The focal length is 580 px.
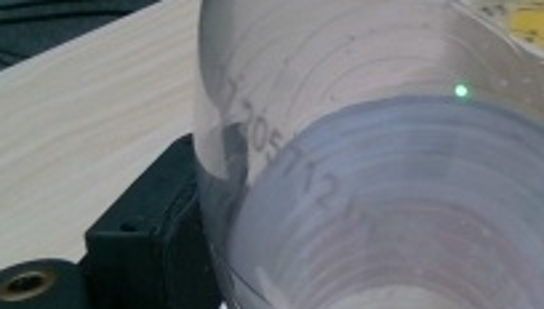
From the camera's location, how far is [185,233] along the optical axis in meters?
0.08

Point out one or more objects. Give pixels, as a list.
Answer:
- bottle (516, 145)

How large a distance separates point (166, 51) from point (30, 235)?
0.507 ft

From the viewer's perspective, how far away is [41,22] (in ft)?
4.95

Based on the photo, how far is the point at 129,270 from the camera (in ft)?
0.24

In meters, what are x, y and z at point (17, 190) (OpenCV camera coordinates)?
(-0.146, 0.021, 0.376)

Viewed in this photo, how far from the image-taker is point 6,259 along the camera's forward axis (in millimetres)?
347

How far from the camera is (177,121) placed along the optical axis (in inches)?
15.44

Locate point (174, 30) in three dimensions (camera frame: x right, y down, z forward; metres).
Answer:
(-0.069, -0.092, 0.448)

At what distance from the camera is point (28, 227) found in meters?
0.36

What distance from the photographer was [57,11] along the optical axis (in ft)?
5.00

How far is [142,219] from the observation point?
75mm
